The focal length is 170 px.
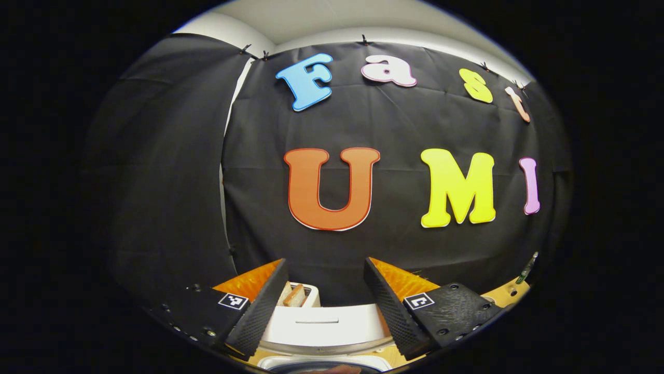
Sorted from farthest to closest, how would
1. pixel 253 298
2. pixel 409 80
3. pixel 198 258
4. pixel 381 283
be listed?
1. pixel 409 80
2. pixel 198 258
3. pixel 381 283
4. pixel 253 298

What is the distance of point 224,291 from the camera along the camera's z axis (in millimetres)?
73

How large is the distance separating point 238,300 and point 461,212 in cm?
58.6

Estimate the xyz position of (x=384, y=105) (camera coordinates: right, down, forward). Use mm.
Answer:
(179, -321, 468)

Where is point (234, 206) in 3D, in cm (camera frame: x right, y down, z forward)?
(-34.6, 6.8, 51.8)

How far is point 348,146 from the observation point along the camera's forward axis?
1.611 ft

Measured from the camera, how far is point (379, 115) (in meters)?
0.47

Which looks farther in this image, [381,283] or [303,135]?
[303,135]

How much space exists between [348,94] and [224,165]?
53.6 cm

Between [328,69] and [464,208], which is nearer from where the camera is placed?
[464,208]

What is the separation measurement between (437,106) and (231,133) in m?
0.77

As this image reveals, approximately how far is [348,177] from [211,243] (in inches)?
21.37

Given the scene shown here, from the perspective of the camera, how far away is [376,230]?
0.46 m

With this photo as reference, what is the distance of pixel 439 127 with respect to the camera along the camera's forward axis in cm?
43.2

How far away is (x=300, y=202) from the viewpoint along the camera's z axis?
0.50 metres

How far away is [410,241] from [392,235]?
0.06 metres

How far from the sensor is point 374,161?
47.4 cm

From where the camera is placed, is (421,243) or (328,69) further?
(328,69)

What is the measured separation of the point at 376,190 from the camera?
1.541 feet

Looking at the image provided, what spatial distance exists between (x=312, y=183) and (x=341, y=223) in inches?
6.40

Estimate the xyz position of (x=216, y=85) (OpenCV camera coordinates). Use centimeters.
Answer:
(-46.8, -48.2, 41.6)

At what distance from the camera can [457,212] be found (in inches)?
16.22

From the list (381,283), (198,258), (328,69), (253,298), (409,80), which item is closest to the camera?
(253,298)
